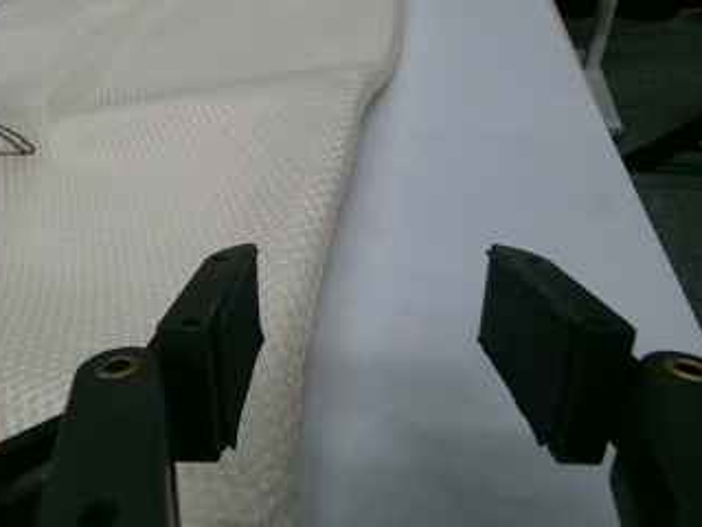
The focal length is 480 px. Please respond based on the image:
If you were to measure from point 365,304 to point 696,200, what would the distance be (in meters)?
1.069

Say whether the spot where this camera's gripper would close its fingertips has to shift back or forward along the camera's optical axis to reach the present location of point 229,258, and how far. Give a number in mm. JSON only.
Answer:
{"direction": "back", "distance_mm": 23}

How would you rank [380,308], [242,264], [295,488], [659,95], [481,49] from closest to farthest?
1. [242,264]
2. [295,488]
3. [380,308]
4. [481,49]
5. [659,95]

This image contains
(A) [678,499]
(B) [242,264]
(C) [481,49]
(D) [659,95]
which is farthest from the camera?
(D) [659,95]

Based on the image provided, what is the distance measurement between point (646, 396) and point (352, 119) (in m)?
0.174

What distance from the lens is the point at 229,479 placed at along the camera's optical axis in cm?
10.1

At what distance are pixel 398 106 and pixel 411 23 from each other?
0.103 m

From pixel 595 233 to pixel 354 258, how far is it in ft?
0.277

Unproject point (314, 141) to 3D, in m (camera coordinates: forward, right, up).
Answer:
(0.211, -0.016, 0.054)

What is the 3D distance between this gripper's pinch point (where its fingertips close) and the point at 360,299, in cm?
4.7

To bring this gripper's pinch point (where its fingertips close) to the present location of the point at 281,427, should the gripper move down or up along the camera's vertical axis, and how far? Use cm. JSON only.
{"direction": "down", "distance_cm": 3.5}

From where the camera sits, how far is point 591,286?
0.154m

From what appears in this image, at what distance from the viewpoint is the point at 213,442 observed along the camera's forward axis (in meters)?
0.072

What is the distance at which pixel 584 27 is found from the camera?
1.392 metres

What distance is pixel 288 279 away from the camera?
159 millimetres

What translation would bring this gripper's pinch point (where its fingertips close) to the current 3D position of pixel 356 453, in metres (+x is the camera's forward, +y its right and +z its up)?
(0.012, -0.003, -0.043)

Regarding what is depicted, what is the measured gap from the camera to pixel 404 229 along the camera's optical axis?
179 millimetres

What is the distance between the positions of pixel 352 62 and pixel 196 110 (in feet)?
0.304

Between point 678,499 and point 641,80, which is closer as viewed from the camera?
point 678,499

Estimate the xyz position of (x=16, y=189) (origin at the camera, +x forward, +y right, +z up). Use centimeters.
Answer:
(21.5, -15.7, 3.4)

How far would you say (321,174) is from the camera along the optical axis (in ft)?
0.632

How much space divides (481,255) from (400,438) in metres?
0.071

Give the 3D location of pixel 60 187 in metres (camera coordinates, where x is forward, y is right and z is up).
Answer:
(0.217, -0.137, 0.036)

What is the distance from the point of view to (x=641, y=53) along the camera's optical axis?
1351mm

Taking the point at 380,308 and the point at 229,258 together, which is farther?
the point at 380,308

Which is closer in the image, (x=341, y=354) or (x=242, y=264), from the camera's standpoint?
(x=242, y=264)

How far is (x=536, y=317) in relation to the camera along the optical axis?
0.082 metres
